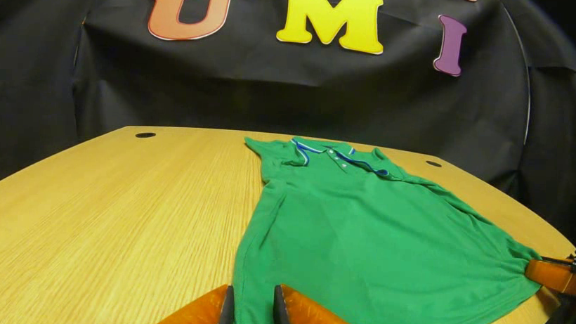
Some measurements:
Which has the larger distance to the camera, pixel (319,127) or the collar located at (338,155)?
Pixel (319,127).
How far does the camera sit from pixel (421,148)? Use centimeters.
~74.6 centimeters.
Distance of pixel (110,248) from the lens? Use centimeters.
~13.2 centimeters.
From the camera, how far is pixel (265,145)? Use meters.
~0.472 meters.
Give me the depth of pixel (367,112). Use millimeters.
~702 millimeters.
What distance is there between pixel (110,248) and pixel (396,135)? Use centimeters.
~82.7 centimeters.
